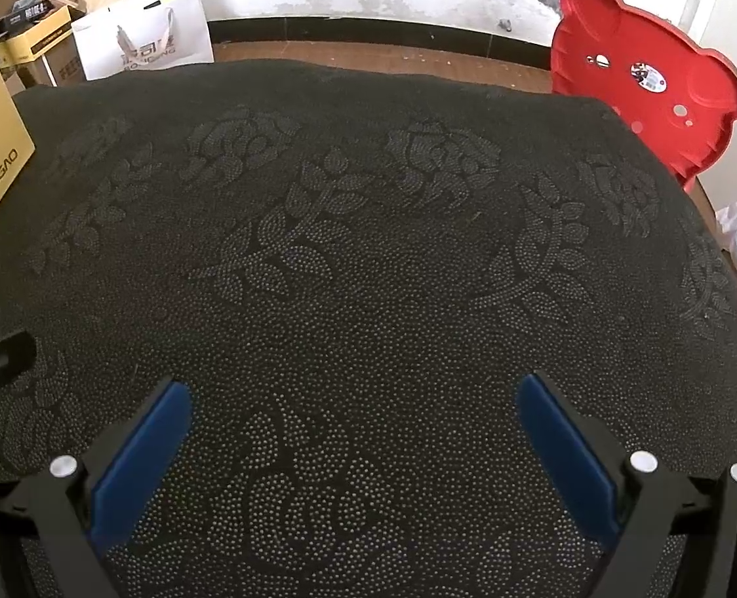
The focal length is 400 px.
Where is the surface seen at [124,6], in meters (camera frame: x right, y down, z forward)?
(-0.810, -0.954, 0.875)

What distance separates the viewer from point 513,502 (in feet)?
0.551

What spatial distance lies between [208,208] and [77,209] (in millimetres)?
119

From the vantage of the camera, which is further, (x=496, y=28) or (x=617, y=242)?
(x=496, y=28)

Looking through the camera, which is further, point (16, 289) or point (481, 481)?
point (16, 289)

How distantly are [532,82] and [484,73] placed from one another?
0.636 feet

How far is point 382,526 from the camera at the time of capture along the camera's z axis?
162 millimetres

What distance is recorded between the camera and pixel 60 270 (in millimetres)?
220

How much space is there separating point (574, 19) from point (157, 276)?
64.1 cm

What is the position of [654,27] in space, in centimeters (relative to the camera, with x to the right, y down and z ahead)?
(38.1, -34.1, 33.0)

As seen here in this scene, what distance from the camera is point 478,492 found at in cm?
17.1

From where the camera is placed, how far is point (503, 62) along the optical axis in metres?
1.310

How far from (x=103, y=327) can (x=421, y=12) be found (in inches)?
59.35

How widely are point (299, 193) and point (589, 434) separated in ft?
0.763

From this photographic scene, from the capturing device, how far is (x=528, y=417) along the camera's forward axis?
0.343ft

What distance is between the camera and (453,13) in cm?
118.5

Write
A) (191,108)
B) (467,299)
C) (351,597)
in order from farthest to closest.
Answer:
1. (191,108)
2. (467,299)
3. (351,597)

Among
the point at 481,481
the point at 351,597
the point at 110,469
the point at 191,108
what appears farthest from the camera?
the point at 191,108

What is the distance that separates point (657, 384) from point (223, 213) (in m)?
0.303

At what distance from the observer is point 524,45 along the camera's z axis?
4.073 ft

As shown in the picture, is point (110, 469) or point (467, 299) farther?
point (467, 299)

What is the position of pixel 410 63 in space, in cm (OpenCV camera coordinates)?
(15.7, -83.2, 124.4)

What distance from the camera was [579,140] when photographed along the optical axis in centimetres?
32.2
